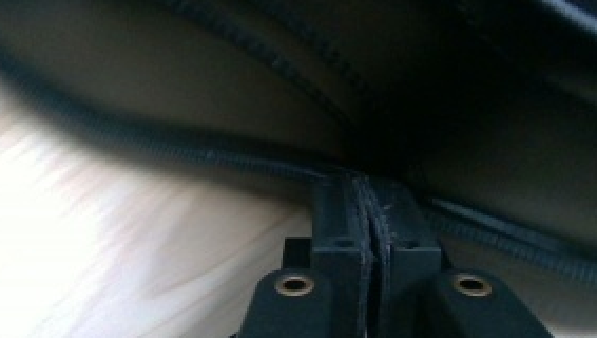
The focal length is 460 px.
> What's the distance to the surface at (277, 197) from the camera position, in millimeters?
Approx. 123 mm.
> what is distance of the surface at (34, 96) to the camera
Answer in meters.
Approx. 0.140 m.
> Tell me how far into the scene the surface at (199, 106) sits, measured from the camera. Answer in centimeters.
Approx. 12.2 cm.
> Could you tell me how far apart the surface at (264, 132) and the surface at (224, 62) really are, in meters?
Approx. 0.024 m.
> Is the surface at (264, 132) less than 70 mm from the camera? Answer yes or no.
No.
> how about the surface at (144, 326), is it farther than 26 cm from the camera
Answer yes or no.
No.
